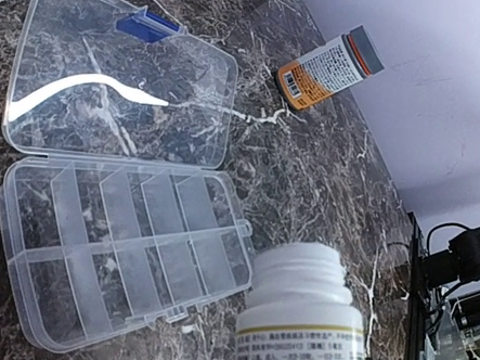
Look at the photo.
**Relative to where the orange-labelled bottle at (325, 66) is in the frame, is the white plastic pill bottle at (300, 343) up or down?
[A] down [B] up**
A

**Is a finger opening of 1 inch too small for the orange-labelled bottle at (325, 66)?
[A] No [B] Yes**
B

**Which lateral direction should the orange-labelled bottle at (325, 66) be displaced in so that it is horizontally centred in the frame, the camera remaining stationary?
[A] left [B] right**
A

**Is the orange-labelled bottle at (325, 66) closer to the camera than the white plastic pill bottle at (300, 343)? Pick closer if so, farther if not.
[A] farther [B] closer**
A

